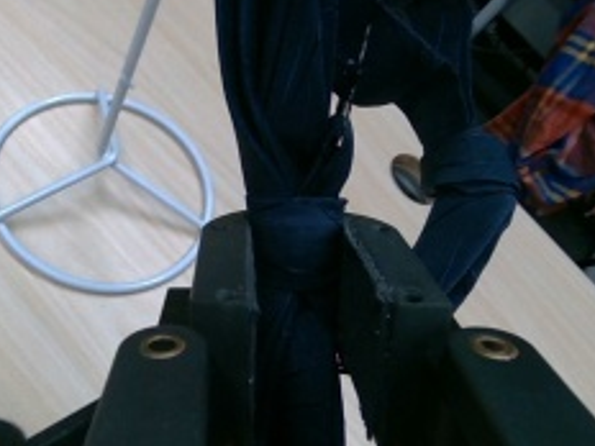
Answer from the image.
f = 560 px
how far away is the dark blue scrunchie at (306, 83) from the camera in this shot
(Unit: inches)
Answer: 3.8
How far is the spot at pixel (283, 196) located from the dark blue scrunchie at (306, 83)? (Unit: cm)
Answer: 2.0
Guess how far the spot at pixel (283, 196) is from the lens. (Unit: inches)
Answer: 3.9
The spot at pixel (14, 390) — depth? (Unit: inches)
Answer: 9.8
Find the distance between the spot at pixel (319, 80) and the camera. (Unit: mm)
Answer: 96
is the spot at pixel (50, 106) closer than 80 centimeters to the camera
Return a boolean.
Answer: true
